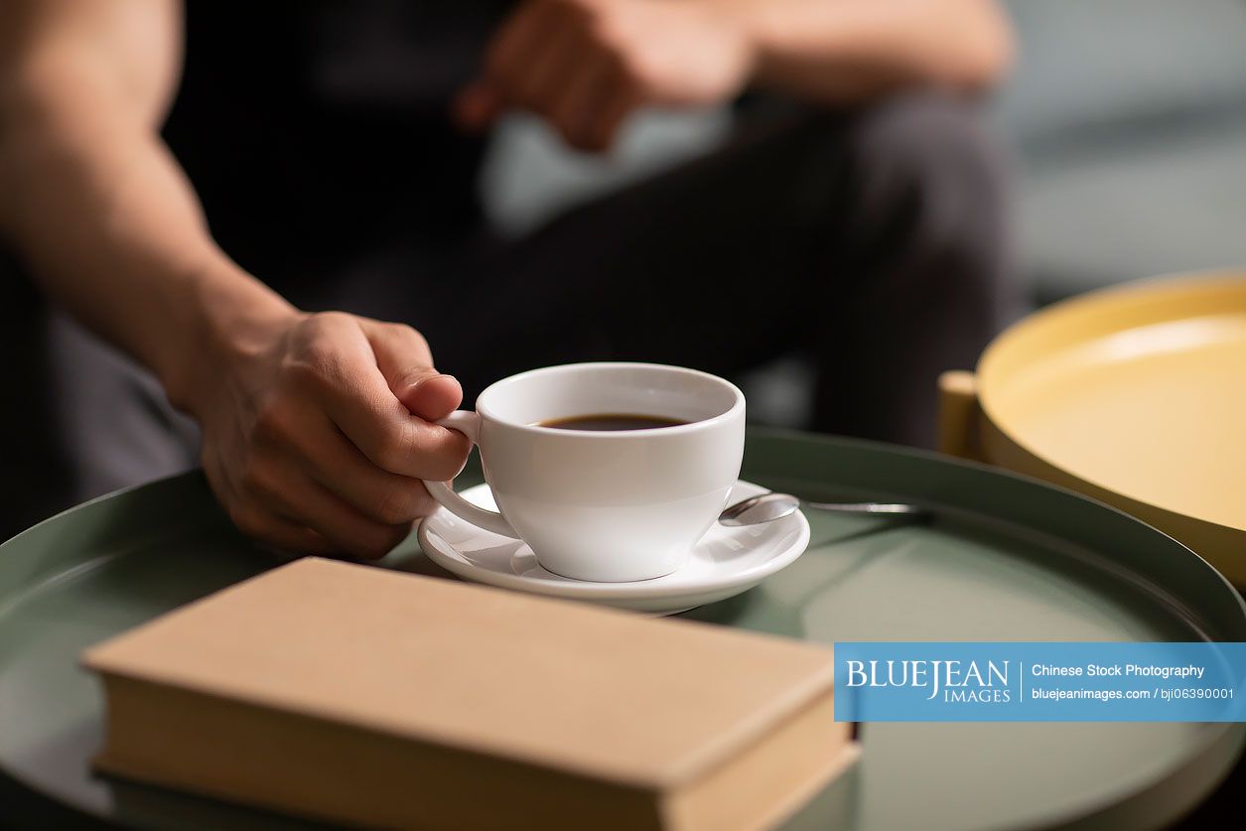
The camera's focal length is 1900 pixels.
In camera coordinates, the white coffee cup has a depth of 67cm.
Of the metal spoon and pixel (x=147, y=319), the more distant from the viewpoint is pixel (x=147, y=319).
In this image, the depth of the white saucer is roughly 66cm.
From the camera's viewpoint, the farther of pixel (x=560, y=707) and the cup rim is the cup rim.
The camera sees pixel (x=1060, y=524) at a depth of 76cm.
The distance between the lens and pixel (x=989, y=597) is 71cm.
